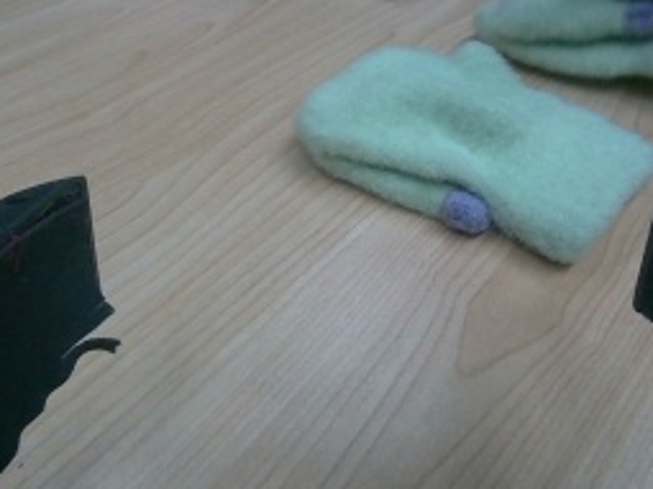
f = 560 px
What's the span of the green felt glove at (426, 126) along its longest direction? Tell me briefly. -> The maximum extent of the green felt glove at (426, 126) is roughly 10.5 cm.
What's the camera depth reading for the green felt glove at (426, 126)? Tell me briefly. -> The green felt glove at (426, 126) is at a depth of 19.0 cm.
